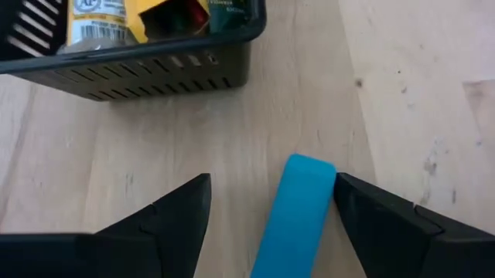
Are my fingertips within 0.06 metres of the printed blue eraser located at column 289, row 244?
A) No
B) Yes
B
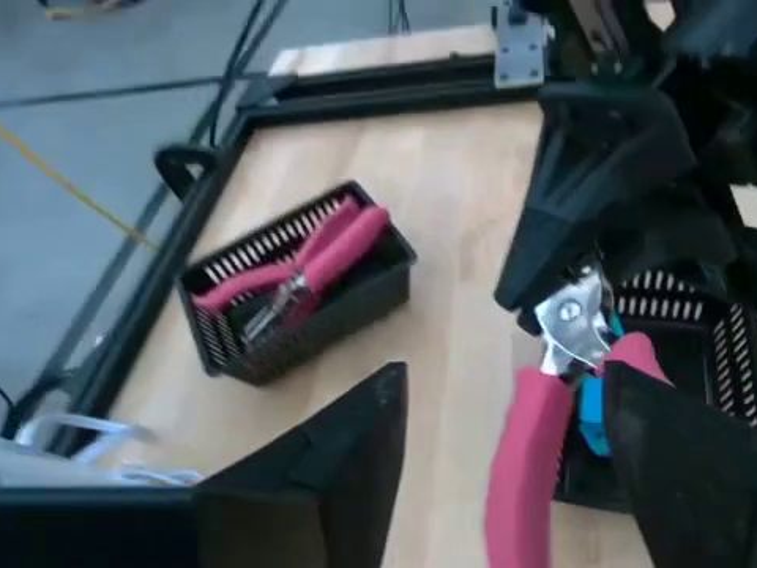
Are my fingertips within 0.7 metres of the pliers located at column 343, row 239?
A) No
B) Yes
B
